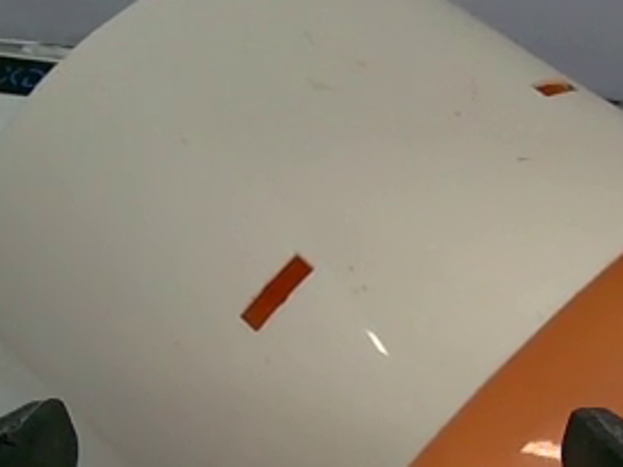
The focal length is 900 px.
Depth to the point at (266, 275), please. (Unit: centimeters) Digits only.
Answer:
23.4
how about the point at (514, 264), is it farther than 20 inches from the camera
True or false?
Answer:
false
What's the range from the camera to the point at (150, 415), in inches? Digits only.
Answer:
9.7
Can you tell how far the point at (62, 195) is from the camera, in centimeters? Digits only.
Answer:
26.6
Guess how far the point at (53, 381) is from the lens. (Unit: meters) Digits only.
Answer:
0.277
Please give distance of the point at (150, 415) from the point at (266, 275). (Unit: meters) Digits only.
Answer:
0.053
